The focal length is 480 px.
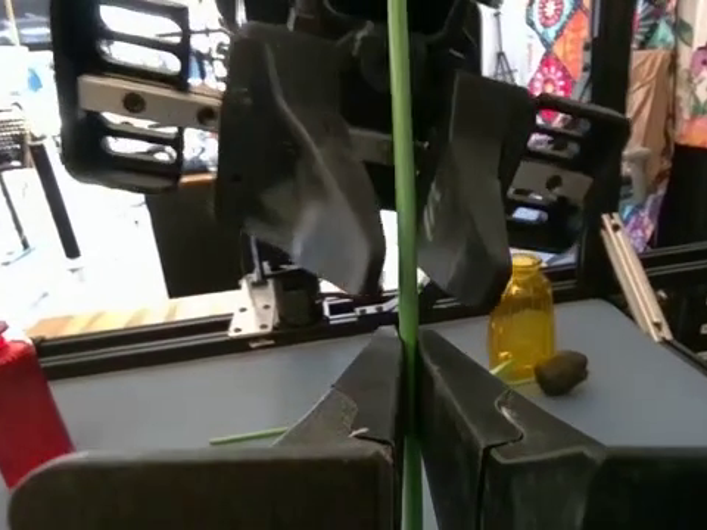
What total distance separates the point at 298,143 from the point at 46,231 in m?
4.39

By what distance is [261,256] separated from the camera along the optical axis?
0.55m

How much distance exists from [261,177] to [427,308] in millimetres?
444

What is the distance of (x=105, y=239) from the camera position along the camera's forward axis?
12.121ft

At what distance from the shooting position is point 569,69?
108.63 inches

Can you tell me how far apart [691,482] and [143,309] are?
0.73m

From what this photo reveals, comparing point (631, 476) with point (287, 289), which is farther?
point (287, 289)

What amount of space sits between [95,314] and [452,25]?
673mm

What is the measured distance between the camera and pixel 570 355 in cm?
41.5

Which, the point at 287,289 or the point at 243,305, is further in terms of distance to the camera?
the point at 243,305

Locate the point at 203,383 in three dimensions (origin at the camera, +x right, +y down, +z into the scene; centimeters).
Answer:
(-15.6, 12.4, 49.9)

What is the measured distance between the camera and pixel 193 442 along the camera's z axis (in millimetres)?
413

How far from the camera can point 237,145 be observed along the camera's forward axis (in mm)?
140

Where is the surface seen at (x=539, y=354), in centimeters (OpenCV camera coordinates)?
(17.4, 8.3, 44.0)

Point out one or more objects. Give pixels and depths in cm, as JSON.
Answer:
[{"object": "red vase", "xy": [13, 405], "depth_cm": 36.2}, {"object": "yellow vase", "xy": [525, 312], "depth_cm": 43.2}]

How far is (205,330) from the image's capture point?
0.59 m

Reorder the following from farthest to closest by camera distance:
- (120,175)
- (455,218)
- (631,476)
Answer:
(120,175) > (455,218) > (631,476)

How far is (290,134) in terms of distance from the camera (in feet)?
0.40
